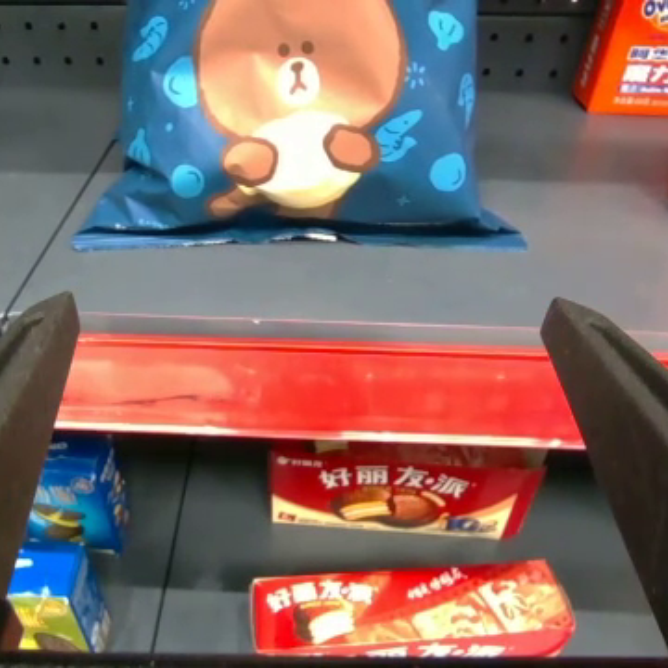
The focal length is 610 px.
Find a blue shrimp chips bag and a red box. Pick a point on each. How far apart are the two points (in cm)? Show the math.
Blue shrimp chips bag: at (301, 99), depth ≈ 25.6 cm
Red box: at (462, 611), depth ≈ 47.0 cm
Gap in the image plane ≈ 34.6 cm
Depth gap = 47.0 - 25.6 = 21.4 cm
Straight-line distance = sqrt(gap in the image plane^2 + depth gap^2) = sqrt(34.6^2 + 21.4^2) = 40.7 cm
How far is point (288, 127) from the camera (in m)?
0.259
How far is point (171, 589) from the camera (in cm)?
58.1
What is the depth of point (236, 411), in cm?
25.0
